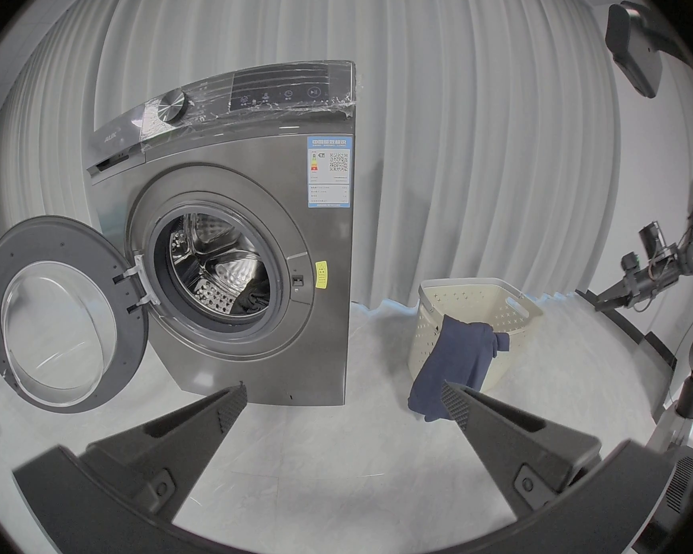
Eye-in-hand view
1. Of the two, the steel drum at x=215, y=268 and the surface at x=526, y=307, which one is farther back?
It would be the steel drum at x=215, y=268.
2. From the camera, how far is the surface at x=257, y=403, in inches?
Looks like 22.9 in.
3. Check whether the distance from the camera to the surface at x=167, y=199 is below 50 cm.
Yes.
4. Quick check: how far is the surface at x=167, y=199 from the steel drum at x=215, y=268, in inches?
Straight line: 16.8 in.
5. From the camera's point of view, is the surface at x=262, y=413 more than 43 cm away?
Yes.
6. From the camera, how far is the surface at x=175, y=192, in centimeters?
29.8 cm.
